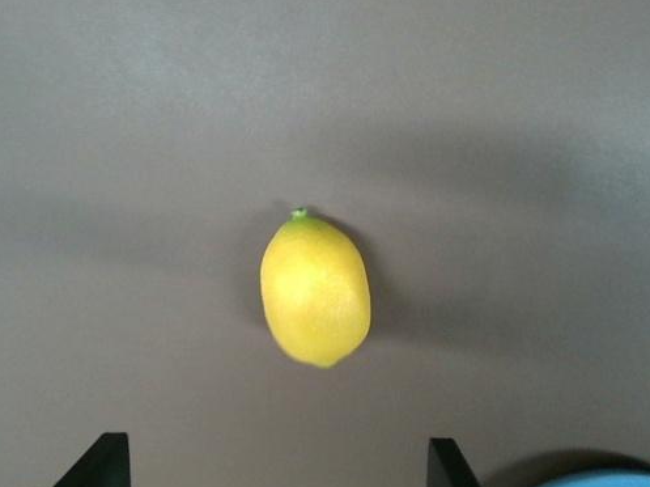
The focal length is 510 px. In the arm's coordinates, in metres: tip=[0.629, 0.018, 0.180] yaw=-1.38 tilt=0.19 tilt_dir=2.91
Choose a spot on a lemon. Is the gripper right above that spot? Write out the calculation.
Lemon: at (314, 283)
Spot straight below the gripper: (309, 328)
Gap right in the image: about 0.003 m
Gap up in the image: about 0.025 m
Image right, in the arm's axes = (cos(yaw), sin(yaw)) = (cos(-1.38), sin(-1.38)) = (0.190, -0.982)
Image up, in the arm's axes = (-sin(yaw), cos(yaw)) = (0.982, 0.190)
Move = gap right * image right + gap up * image up = 0.003 * (0.190, -0.982) + 0.025 * (0.982, 0.190) = (0.025, 0.002) m
New position = tip + move = (0.629, 0.018) + (0.025, 0.002) = (0.654, 0.020) m
Distance to move = sqrt(0.025^2 + 0.002^2) = 0.025 m
Lined up (within 0.02 m)? 0.025 >= 0.02, so no
